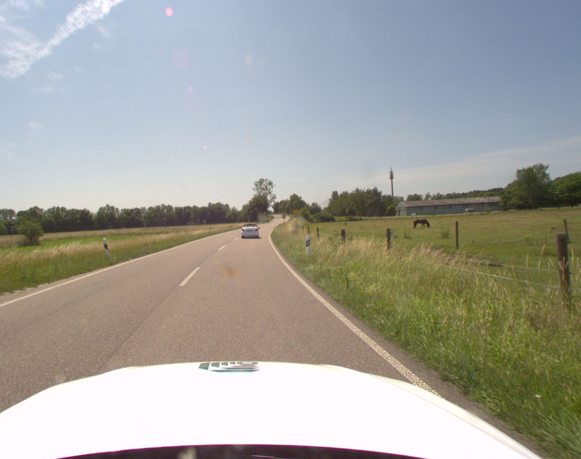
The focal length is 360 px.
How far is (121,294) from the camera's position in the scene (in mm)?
7477

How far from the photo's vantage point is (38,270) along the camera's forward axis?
32.9 feet

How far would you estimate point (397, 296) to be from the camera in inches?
276

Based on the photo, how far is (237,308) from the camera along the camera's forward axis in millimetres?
6634

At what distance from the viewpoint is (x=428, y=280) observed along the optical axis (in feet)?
27.6

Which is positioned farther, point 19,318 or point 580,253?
point 580,253

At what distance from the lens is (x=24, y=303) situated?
6.44 meters

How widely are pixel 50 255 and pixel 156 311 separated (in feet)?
27.9

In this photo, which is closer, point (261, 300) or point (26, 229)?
point (261, 300)

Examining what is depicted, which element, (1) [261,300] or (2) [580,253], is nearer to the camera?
(1) [261,300]

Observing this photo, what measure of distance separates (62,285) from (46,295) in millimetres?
1190

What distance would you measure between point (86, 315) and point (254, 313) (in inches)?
114

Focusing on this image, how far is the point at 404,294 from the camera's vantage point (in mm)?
7356

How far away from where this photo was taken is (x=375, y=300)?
6.22 m

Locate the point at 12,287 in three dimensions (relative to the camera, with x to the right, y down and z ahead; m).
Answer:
(-6.94, 1.44, 8.00)

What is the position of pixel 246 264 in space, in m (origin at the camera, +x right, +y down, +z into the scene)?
(-1.73, 1.29, 13.66)

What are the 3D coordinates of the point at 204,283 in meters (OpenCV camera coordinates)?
(-2.30, 1.40, 9.35)

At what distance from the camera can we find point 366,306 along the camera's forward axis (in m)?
6.19

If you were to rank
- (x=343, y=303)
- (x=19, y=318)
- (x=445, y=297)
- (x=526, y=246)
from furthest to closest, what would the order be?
(x=526, y=246) → (x=343, y=303) → (x=445, y=297) → (x=19, y=318)

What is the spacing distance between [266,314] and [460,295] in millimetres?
3244

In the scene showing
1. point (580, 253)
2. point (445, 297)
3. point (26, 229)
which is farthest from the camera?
point (26, 229)

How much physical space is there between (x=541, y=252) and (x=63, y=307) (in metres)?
18.7

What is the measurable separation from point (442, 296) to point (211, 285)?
4958 mm
